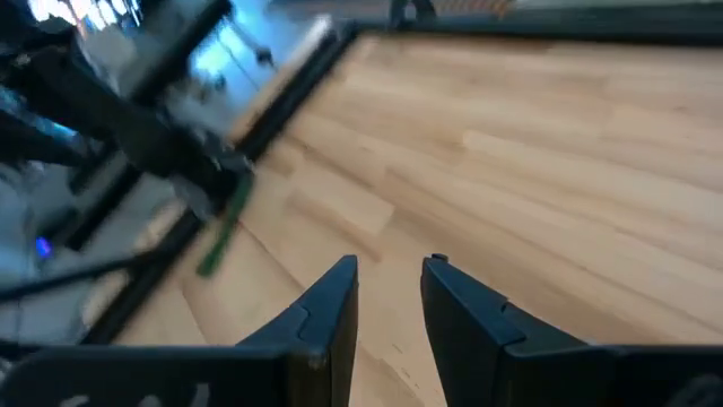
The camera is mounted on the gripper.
Q1. Does pixel (442, 237) appear closer to the camera than pixel (132, 191) in this picture?
A) No B) Yes
A1. B)

Q2. Can you tell if pixel (548, 302) is closer to the camera than pixel (365, 153)?
A) No B) Yes
A2. B)

Q3. how far away is pixel (689, 343) from the camera in this shot
A) 13 cm B) 23 cm C) 40 cm
A3. B)

